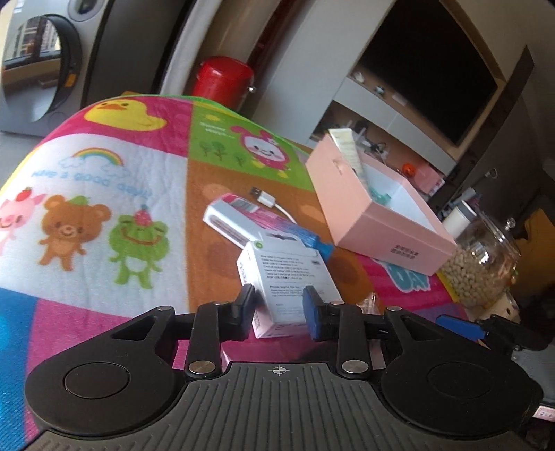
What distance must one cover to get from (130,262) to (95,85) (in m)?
1.190

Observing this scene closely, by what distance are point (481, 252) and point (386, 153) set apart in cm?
200.7

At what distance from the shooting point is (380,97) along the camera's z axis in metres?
1.687

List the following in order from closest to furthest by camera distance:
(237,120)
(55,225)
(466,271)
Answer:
(55,225) → (237,120) → (466,271)

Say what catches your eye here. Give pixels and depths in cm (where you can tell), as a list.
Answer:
- colourful cartoon cloth (104, 194): 17.6 cm
- open pink box (378, 222): 27.0 cm
- white USB adapter cable (267, 200)
- small white printed box (291, 278): 16.5 cm
- red canister (222, 78): 94.6 cm

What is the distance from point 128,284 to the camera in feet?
0.458

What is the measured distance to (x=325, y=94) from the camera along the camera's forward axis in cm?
157.5

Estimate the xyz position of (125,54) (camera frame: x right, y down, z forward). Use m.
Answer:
(-0.652, -0.740, 0.772)

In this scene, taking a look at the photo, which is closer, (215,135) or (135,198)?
(135,198)

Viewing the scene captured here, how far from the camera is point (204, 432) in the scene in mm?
38

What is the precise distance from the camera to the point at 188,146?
0.987ft

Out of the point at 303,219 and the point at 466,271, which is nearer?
the point at 303,219

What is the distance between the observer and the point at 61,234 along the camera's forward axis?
130 mm

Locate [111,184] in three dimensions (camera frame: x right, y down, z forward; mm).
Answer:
(-144, -38, 188)

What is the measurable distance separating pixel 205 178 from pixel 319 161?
0.193 metres

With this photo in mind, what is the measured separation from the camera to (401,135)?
76.92 inches

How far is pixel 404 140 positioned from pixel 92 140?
2.314m

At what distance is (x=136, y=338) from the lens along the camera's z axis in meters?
0.072
